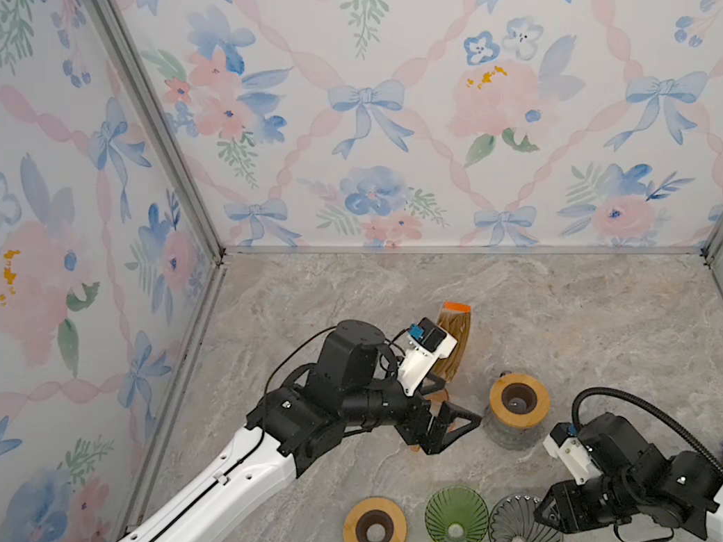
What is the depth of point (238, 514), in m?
0.483
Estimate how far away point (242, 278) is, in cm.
119.3
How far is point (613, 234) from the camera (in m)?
1.271
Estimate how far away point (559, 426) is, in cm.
77.2
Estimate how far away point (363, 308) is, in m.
1.135
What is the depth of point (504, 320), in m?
1.121
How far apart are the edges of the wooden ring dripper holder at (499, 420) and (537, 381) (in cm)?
9.6
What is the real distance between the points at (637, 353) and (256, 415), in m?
0.802
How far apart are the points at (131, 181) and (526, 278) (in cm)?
82.1
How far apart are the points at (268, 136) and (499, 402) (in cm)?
69.6
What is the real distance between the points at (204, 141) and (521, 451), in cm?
86.6
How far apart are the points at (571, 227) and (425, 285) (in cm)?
38.5
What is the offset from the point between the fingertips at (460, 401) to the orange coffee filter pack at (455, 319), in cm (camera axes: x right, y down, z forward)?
0.4, -10.6, 29.0
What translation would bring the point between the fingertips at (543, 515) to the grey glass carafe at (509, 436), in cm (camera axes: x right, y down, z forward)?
-3.6, -9.2, 11.0
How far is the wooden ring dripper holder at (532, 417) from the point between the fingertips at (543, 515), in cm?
14.9
